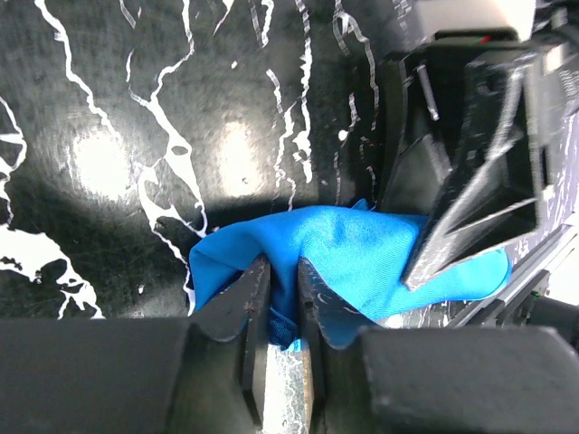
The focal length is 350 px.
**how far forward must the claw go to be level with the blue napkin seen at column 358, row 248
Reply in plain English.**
Something like 1.5 centimetres.

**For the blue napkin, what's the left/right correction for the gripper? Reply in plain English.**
About 3.3 centimetres to the right, I think.

